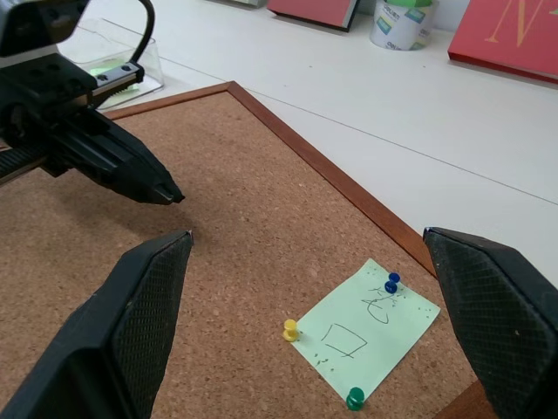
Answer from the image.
Width-wise, the pale green note near (x=361, y=329) comes in at 51 mm.
The camera sees the pale green note near (x=361, y=329) at a depth of 188 mm.
Between the yellow pushpin near (x=289, y=333) and the green pushpin near (x=355, y=399), the object deeper in the scene is the yellow pushpin.
